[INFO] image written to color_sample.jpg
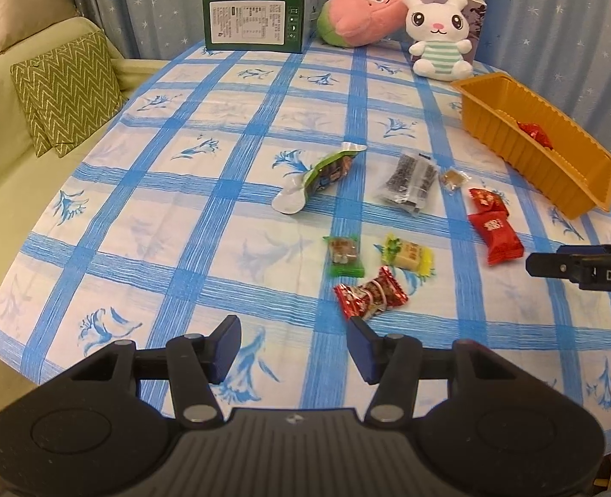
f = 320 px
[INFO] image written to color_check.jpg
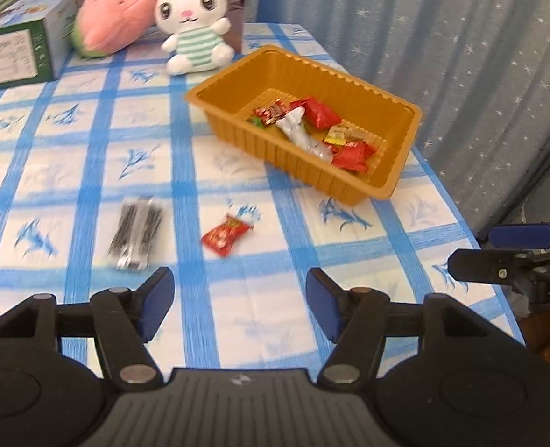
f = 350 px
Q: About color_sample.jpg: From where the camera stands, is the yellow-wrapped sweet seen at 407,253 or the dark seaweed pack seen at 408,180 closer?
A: the yellow-wrapped sweet
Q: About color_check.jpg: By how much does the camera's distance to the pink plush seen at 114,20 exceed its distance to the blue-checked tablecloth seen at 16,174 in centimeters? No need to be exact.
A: 14 centimeters
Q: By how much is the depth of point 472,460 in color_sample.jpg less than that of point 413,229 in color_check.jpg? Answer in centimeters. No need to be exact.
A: 37 centimeters
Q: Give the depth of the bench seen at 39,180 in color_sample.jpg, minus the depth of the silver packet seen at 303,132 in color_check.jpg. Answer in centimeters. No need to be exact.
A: 34 centimeters
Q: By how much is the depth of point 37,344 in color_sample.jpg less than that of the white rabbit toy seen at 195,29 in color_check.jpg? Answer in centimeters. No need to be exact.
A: 31 centimeters
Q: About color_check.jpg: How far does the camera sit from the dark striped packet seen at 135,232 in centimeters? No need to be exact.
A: 33 centimeters
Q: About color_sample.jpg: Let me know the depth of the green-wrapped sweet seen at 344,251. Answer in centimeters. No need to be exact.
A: 26 centimeters
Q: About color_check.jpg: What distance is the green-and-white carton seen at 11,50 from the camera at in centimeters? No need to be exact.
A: 43 centimeters
